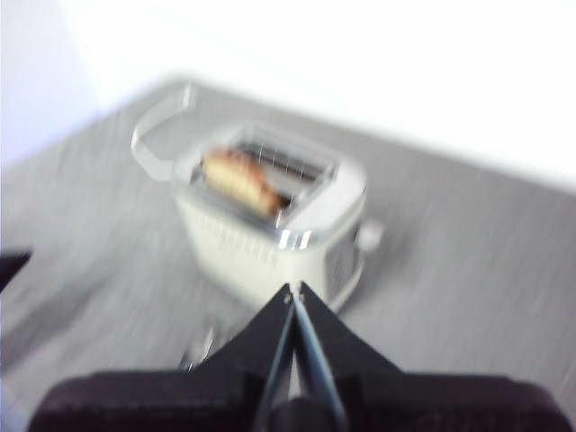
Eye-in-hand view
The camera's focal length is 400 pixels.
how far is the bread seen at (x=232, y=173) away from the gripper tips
Roughly 37 cm.
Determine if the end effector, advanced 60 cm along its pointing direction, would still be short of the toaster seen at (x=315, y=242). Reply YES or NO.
NO.
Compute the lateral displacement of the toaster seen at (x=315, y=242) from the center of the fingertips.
2 cm right.
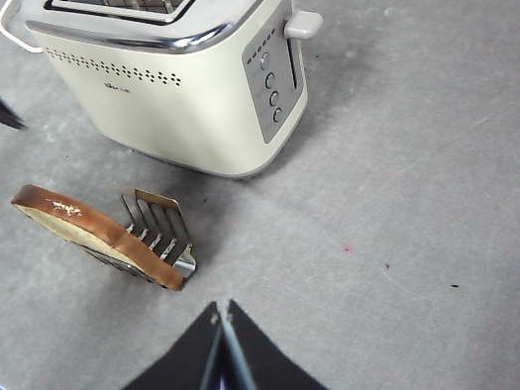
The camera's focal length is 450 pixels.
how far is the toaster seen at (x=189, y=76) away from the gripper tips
Roughly 27 cm.
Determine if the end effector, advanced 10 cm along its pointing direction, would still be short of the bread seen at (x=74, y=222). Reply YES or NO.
YES.
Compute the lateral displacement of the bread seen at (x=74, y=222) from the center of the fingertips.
10 cm left.
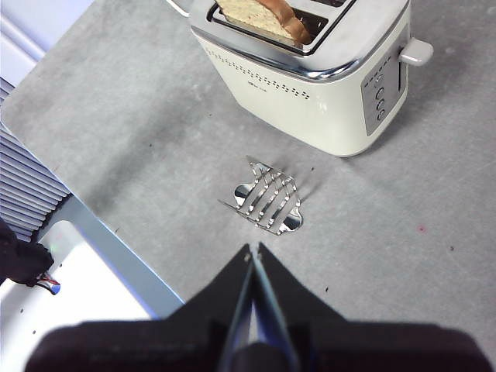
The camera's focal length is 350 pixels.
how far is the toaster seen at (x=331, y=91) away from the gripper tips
Roughly 26 cm.
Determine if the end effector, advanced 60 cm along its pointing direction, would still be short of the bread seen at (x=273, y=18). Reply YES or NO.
NO.
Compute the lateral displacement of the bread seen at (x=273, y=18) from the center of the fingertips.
2 cm right.
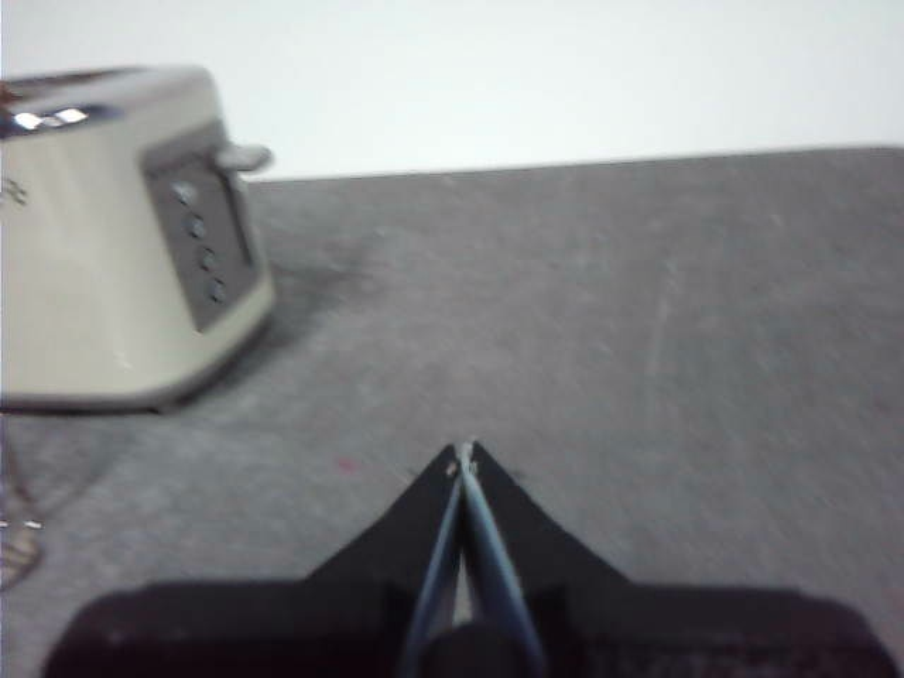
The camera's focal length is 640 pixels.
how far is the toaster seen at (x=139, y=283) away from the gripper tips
Roughly 28 cm.
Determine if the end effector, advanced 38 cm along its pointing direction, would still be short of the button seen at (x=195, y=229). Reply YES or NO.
NO.
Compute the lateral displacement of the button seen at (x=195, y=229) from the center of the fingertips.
15 cm left.
